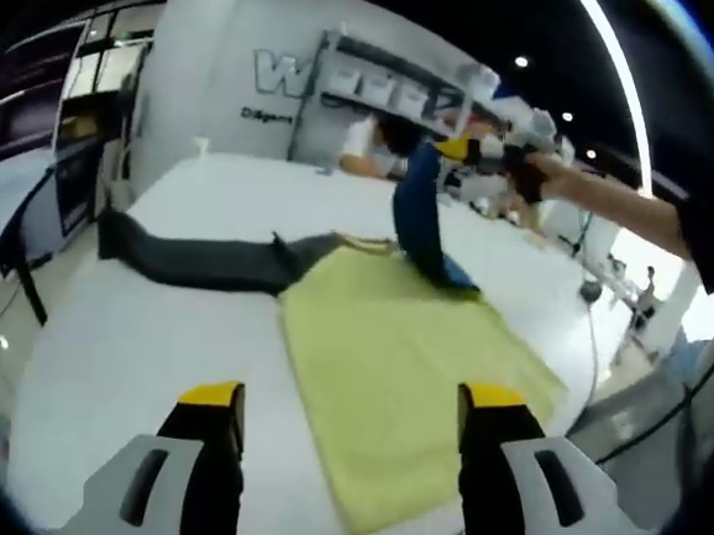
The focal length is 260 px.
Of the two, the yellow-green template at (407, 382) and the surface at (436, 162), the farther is the surface at (436, 162).
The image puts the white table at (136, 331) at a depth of 18.2 centimetres.
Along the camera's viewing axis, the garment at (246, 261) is 32.9 centimetres out.
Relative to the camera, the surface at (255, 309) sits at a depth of 27.1 centimetres.
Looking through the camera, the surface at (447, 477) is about 15.8 centimetres away.
